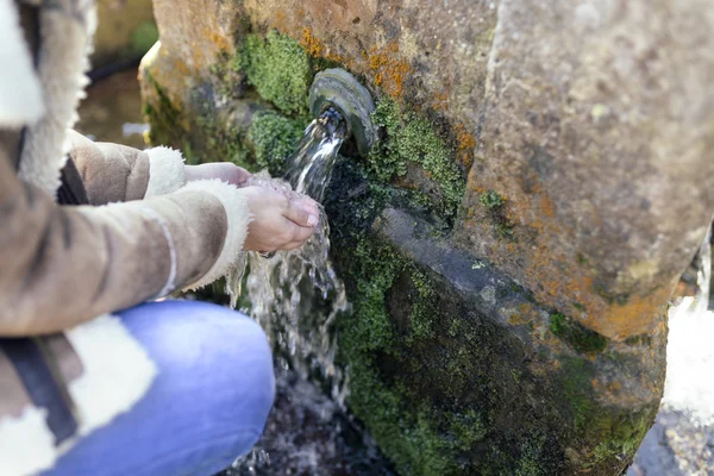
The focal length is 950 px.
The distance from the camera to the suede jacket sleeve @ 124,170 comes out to 1.40 metres.
